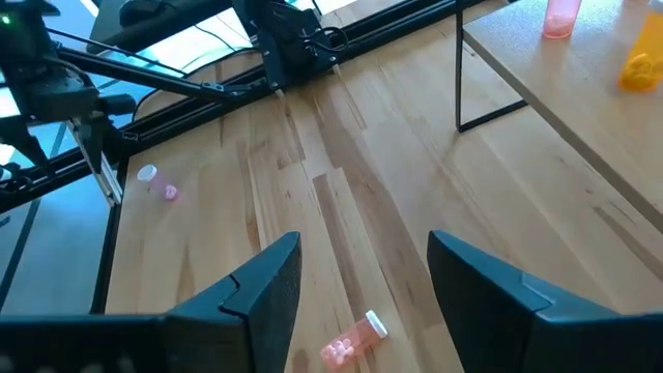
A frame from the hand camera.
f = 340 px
Please verify whether the lens is less than 80 cm from pixel (x=151, y=279). -> yes
how far away is pixel (x=265, y=98) from the camera in this shot
Tell me briefly. -> Maybe 58.8 cm.
What distance separates pixel (x=292, y=304) from the camera? Answer in a sentence. -> Pixel (x=292, y=304) sits about 9.0 cm away.
